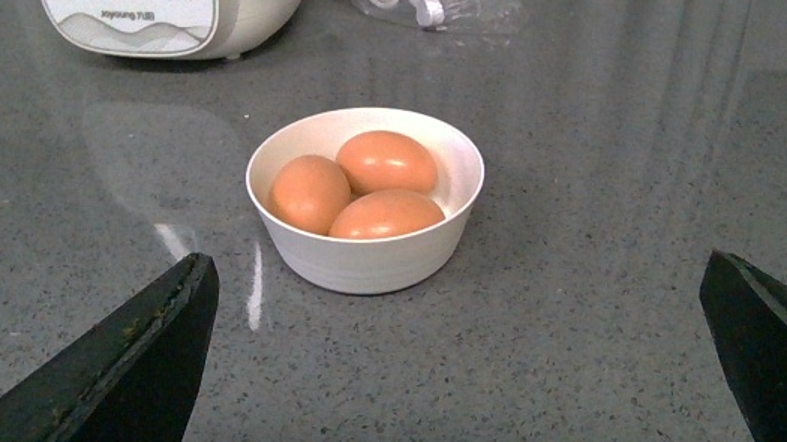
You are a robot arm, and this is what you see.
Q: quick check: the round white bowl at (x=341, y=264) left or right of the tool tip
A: left
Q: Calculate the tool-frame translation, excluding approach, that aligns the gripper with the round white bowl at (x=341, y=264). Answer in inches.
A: left 1.4 inches / down 4.5 inches
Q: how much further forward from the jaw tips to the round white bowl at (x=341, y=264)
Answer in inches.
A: ~5.0 inches
